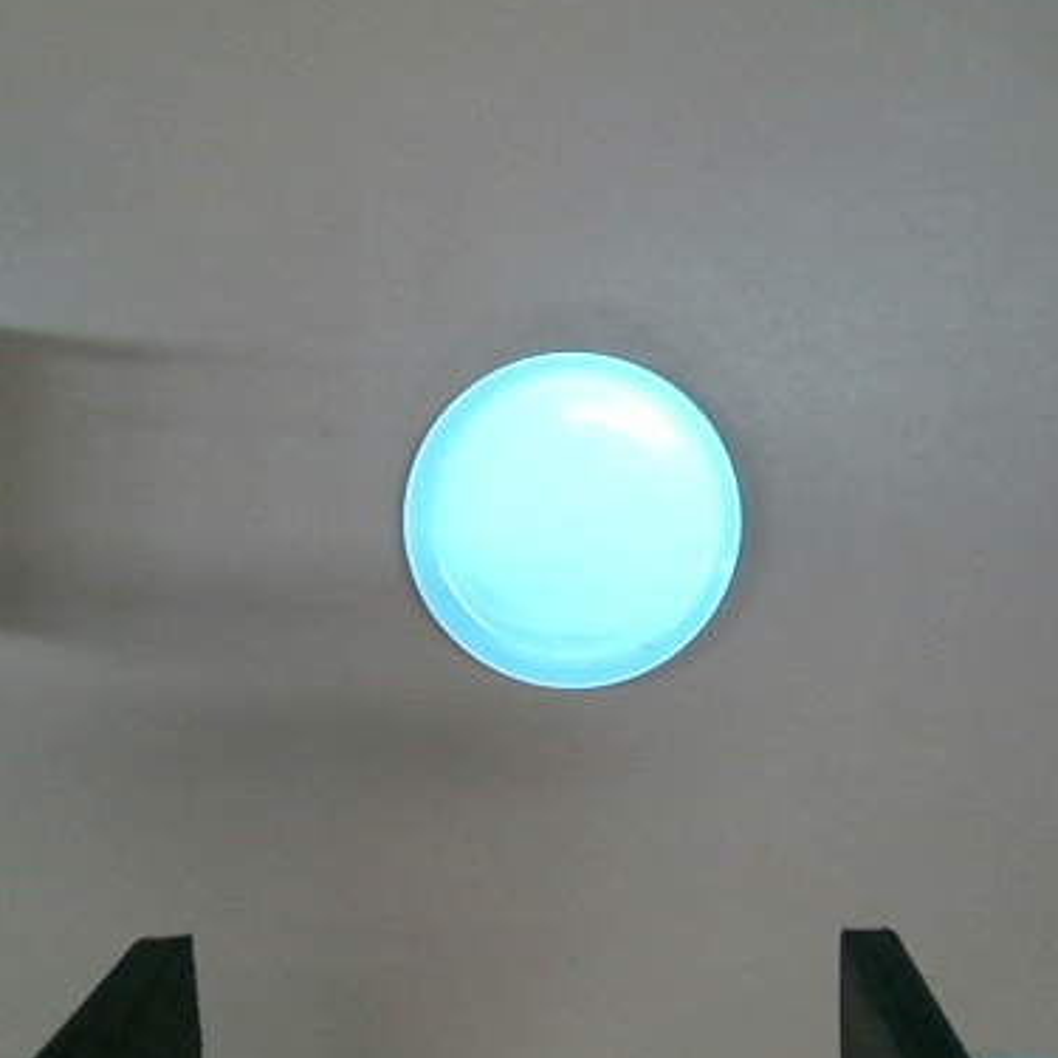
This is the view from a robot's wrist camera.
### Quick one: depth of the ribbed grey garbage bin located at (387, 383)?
This photo doesn't show any ribbed grey garbage bin.

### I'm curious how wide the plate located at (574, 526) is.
The plate located at (574, 526) has a width of 7.4 in.

